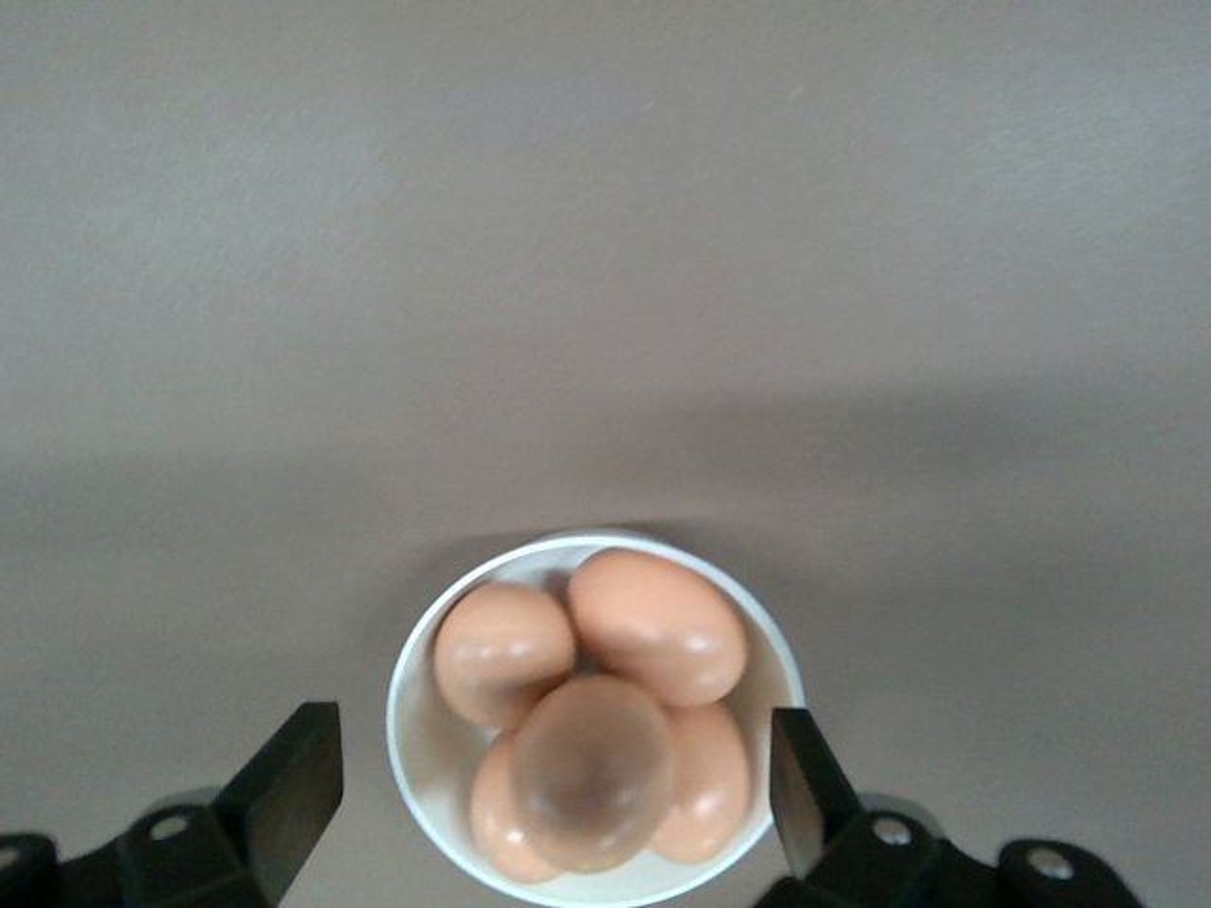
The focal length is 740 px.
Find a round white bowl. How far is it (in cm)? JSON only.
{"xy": [436, 748], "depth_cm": 21.5}
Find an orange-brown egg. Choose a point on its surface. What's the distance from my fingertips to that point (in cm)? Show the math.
Where the fingertips would meet: pixel (562, 723), depth ≈ 16.4 cm
Orange-brown egg: pixel (708, 812), depth ≈ 19.2 cm
Ahead = object depth − fingertip depth = 19.2 − 16.4 = 2.8 cm
Right of the fingertips ≈ 3.7 cm
Down from the fingertips ≈ 3.4 cm
Distance = √(ahead² + right² + down²) = √(2.8² + 3.7² + 3.4²) = 5.8 cm
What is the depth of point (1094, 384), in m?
0.235
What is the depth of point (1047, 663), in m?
0.252
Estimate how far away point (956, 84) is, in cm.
21.9
